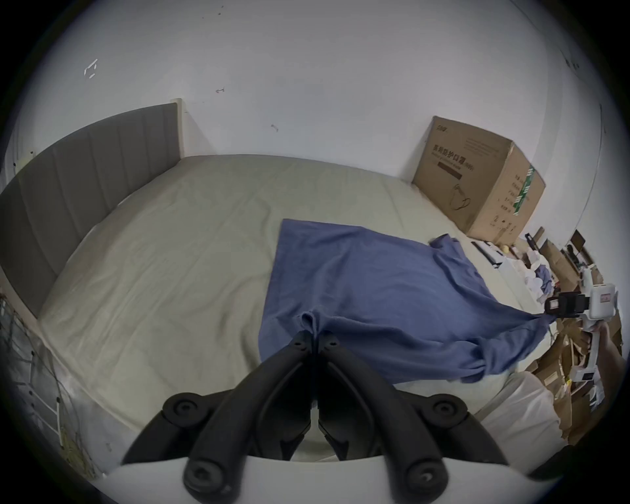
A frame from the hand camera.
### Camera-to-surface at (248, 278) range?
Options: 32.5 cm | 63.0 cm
32.5 cm

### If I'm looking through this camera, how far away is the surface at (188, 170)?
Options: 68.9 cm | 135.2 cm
68.9 cm

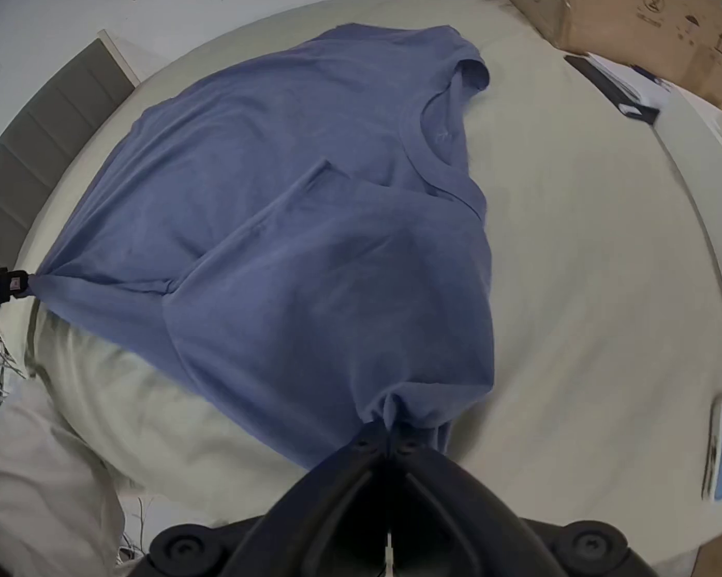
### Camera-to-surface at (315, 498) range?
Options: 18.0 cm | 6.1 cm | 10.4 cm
6.1 cm

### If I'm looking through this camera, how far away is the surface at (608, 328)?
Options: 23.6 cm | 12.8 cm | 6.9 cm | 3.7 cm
12.8 cm

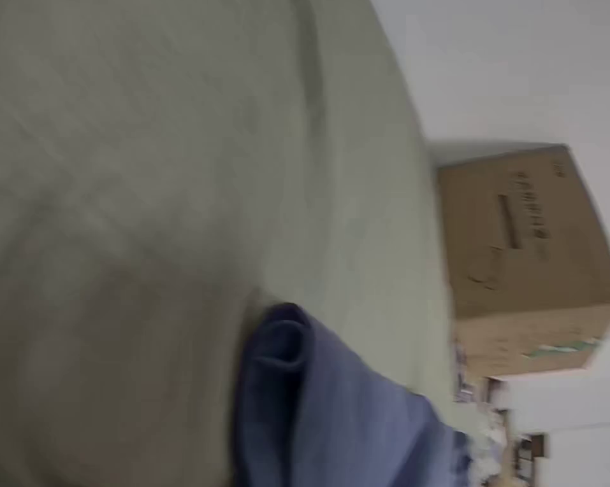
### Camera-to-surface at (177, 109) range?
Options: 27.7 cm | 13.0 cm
13.0 cm

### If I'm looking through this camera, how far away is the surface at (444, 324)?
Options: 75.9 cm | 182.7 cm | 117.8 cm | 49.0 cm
75.9 cm

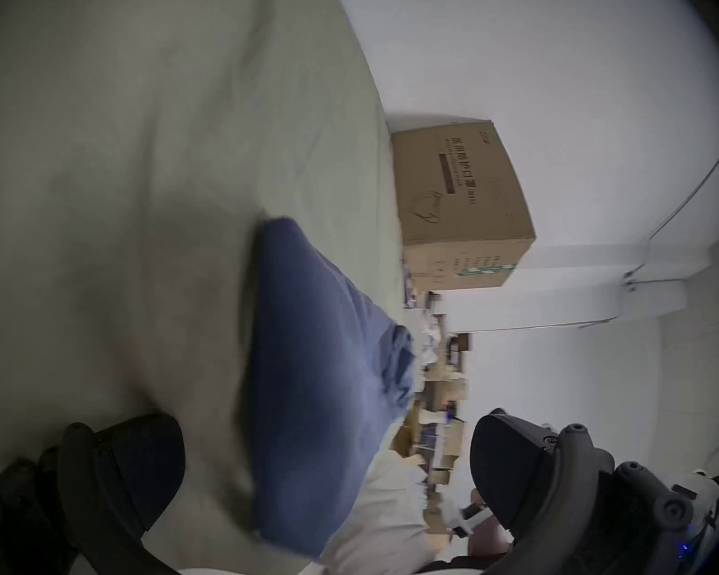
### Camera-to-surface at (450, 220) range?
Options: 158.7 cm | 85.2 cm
85.2 cm

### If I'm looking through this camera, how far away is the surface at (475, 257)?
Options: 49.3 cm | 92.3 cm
92.3 cm

